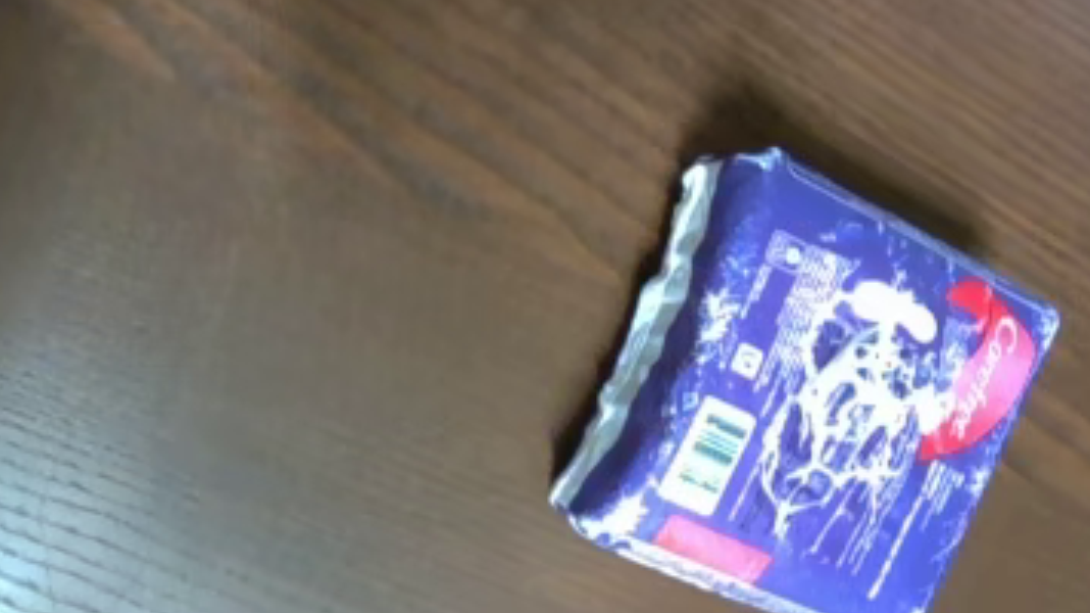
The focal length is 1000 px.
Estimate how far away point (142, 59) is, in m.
0.30
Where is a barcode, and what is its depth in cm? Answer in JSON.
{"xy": [705, 461], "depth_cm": 29.6}
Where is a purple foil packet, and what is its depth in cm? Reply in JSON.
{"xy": [782, 470], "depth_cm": 30.2}
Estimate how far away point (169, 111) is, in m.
0.30
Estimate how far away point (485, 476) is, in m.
0.34
